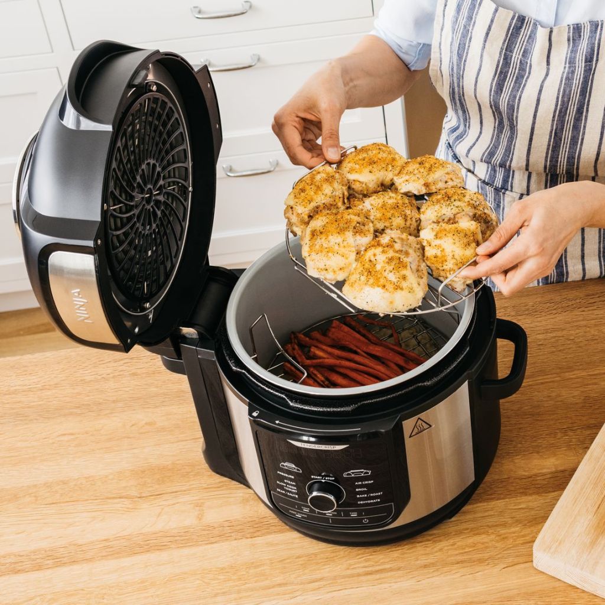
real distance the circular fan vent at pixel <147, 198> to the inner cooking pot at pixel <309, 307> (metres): 0.30
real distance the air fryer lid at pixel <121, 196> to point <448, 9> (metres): 0.64
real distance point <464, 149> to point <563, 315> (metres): 0.33
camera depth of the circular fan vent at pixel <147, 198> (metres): 1.08
